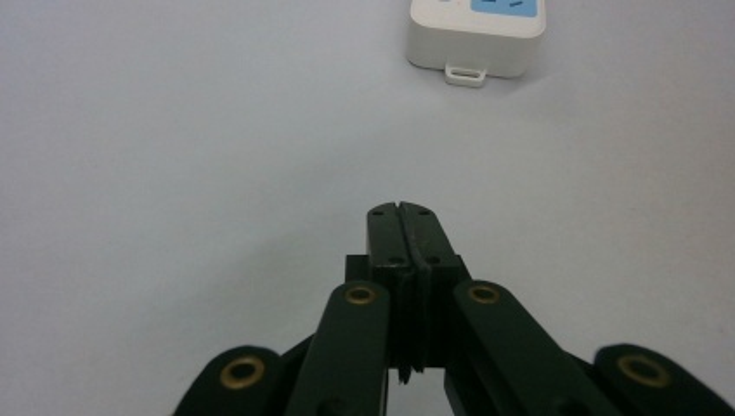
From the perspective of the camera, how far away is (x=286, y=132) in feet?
0.658

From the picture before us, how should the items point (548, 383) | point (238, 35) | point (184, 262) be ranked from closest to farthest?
point (548, 383) < point (184, 262) < point (238, 35)

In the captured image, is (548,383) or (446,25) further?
(446,25)

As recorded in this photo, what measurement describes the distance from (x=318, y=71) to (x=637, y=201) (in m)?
0.181

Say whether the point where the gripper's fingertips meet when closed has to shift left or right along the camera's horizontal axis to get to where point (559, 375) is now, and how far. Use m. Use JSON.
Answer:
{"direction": "right", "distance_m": 0.018}

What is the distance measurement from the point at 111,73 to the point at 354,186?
0.166 meters

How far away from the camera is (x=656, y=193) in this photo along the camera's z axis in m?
0.182

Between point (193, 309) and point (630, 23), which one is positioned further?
point (630, 23)

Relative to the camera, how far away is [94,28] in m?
0.242

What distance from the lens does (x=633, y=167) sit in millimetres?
189

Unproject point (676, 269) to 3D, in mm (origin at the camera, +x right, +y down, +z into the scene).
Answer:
(136, 27, 164)

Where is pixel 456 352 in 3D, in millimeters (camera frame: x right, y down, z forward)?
(18, 28, 74)

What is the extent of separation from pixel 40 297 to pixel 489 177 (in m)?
0.210

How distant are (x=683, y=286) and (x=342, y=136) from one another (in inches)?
6.70

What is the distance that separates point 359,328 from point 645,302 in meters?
0.152

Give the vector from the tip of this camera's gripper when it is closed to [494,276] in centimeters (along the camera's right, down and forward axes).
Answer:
(4.6, 2.2, 5.0)

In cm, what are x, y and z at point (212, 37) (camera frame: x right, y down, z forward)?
(-9.8, -10.8, 23.6)

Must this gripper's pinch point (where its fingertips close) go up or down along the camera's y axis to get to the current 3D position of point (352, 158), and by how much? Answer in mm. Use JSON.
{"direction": "up", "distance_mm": 33}

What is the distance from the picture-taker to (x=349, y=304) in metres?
0.071

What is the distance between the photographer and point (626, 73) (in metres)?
0.220

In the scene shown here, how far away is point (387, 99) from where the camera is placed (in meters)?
0.211

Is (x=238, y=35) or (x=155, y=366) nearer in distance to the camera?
(x=155, y=366)

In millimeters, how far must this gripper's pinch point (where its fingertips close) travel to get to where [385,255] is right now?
29

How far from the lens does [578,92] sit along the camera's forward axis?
0.213m

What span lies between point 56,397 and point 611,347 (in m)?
0.186

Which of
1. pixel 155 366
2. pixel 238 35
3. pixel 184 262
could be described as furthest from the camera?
pixel 238 35

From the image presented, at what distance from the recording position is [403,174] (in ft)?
0.616
